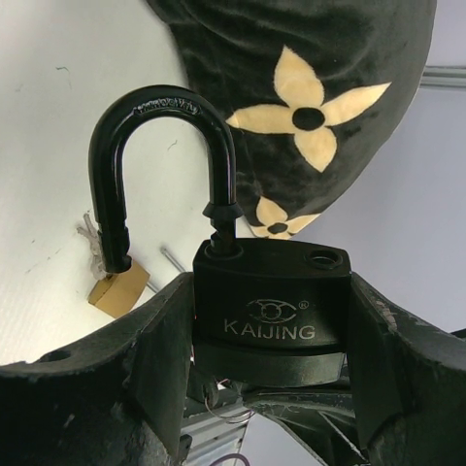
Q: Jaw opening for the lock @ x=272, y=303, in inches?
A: roughly 2.0 in
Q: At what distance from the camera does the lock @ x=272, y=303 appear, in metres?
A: roughly 0.123 m
